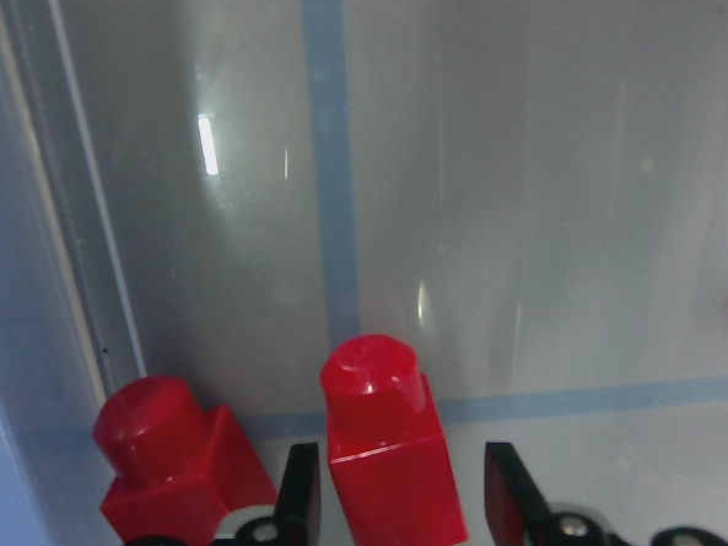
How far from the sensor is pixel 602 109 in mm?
154

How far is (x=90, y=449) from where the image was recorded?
17.0 cm

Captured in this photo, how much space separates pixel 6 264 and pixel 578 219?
0.506 ft

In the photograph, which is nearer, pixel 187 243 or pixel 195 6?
pixel 195 6

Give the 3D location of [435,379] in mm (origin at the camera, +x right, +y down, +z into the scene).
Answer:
(23, 34, 184)

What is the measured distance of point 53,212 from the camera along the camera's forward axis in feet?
0.509

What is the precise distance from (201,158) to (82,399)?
0.081 meters

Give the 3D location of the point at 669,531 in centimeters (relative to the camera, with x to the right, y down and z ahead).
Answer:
(5.8, 4.9, 10.9)

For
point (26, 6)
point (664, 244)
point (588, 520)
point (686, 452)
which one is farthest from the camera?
point (686, 452)

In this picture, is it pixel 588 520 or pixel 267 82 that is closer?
pixel 588 520

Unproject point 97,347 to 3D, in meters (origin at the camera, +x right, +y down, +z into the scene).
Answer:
(-0.080, 0.023, 0.170)

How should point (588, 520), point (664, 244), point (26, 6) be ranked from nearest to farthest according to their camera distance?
point (588, 520) → point (26, 6) → point (664, 244)

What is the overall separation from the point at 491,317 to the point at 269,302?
0.068 metres

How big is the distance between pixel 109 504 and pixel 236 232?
0.082 meters

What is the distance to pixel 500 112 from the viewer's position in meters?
0.152

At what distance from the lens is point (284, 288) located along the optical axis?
16.7 cm

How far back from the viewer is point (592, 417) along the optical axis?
193 mm

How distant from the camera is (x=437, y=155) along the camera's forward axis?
0.156 metres

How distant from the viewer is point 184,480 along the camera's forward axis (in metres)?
0.156

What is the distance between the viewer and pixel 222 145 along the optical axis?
0.495 ft

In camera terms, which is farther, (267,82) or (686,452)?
(686,452)

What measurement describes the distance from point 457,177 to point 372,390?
0.207ft

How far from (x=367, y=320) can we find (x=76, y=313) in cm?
8.6
